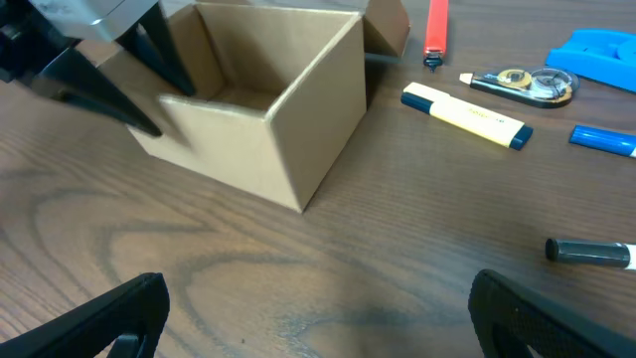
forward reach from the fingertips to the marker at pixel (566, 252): 8.9 cm.
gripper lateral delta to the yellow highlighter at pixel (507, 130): 15.6 cm right.
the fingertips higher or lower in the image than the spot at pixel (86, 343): Higher.
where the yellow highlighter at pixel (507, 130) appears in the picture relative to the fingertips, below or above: Above.
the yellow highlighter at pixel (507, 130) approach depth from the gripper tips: 18.4 cm.
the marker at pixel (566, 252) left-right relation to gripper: Right.
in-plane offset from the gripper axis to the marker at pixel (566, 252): 15.4 cm right, 5.2 cm down.
